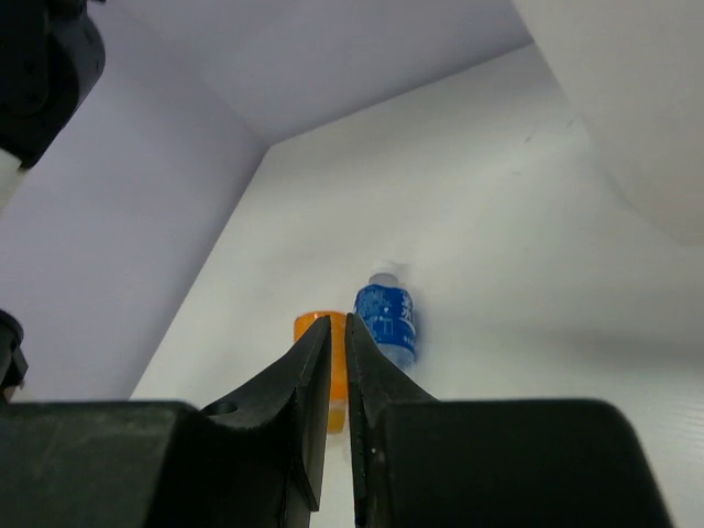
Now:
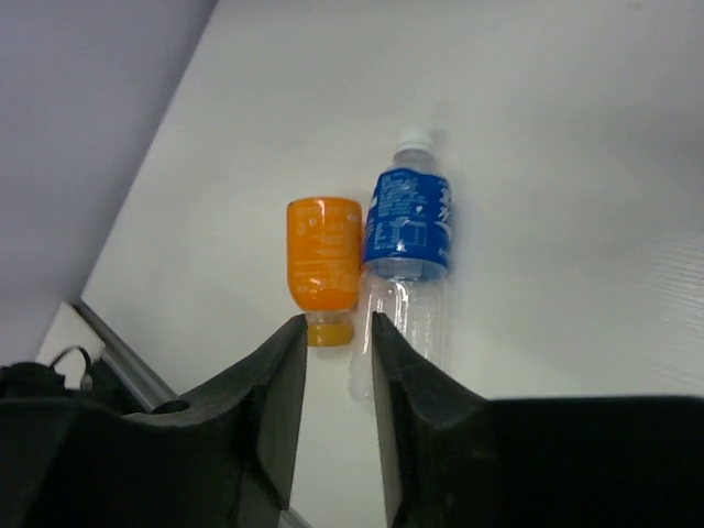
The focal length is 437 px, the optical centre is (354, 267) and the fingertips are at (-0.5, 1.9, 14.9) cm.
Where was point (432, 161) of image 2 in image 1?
[398, 282]
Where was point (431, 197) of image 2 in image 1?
[395, 301]
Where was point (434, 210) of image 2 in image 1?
[397, 310]
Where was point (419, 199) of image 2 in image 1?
[386, 303]
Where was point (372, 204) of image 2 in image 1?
[353, 311]
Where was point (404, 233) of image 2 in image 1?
[376, 326]
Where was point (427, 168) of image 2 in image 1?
[392, 285]
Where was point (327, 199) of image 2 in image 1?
[321, 310]
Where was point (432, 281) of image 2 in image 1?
[402, 363]
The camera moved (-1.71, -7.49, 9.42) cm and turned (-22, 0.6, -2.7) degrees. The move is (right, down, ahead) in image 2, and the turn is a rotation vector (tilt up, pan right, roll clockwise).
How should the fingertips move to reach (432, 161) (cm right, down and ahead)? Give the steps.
Same point in image 1: (398, 282)
Lens distortion: small
With the camera's turn undone = (398, 282) rotated by (22, -0.6, 2.7) degrees = (399, 110)
Parallax in y = 110 − 161 = -51 px
Pixels from centre = 110 − 267 = -157 px
Depth = (focal length × move down − pixels from centre × move ahead) ÷ parallax = (437 × (-7.49) − (-157) × 9.42) ÷ (-51) = (-3273.13 − (-1478.94)) ÷ (-51) = -1794.19 ÷ (-51) = 35.2 cm
Right of the camera ≈ 6.4 cm
Down from the camera ≈ -8.6 cm
Offset = (right, down, depth) − fingertips = (6.4, -8.6, 35.2) − (-0.5, 1.9, 14.9) = (6.9, -10.5, 20.3) cm
Is that point where the fingertips would close? no
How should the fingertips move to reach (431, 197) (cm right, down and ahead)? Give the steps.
Same point in image 1: (395, 301)
Lens distortion: small
With the camera's turn undone = (395, 301) rotated by (22, -0.6, 2.7) degrees = (394, 131)
Parallax in y = 131 − 197 = -66 px
Pixels from centre = 131 − 267 = -136 px
Depth = (focal length × move down − pixels from centre × move ahead) ÷ parallax = (437 × (-7.49) − (-136) × 9.42) ÷ (-66) = (-3273.13 − (-1281.12)) ÷ (-66) = -1992.01 ÷ (-66) = 30.2 cm
Right of the camera = (x − centre x) × depth ÷ focal length = (431 − 354) × 30.2 ÷ 437 = 5.3 cm
Down from the camera = (y − centre y) × depth ÷ focal length = (197 − 267) × 30.2 ÷ 437 = -4.8 cm
Offset = (right, down, depth) − fingertips = (5.3, -4.8, 30.2) − (-0.5, 1.9, 14.9) = (5.8, -6.7, 15.3) cm
Is that point where the fingertips would close? no
